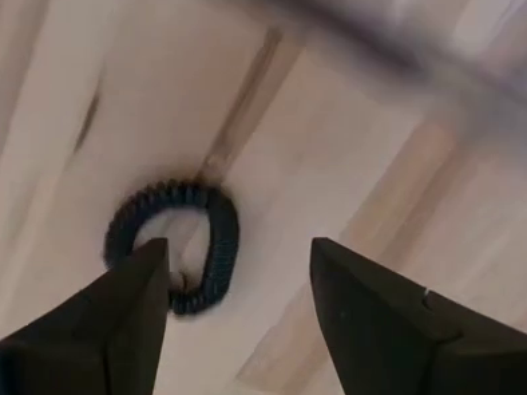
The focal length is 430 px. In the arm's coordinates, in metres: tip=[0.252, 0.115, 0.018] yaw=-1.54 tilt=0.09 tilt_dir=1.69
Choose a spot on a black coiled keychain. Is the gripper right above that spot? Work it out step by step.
Black coiled keychain: pixel (174, 194)
Where the gripper would land: (243, 202)
Offset right in the image ≈ -0.022 m
Offset up in the image ≈ 0.005 m
Image right, in the arm's axes = (cos(yaw), sin(yaw)) = (cos(-1.54), sin(-1.54)) = (0.031, -1.000)
Image up, in the arm's axes = (-sin(yaw), cos(yaw)) = (1.000, 0.031)
Move = offset right * image right + offset up * image up = -0.022 * (0.031, -1.000) + 0.005 * (1.000, 0.031) = (0.004, 0.022) m
New position = tip + move = (0.252, 0.115) + (0.004, 0.022) = (0.256, 0.137) m
Length of the move = sqrt(0.004^2 + 0.022^2) = 0.022 m
Lined up (within 0.02 m)? 0.022 >= 0.02, so no
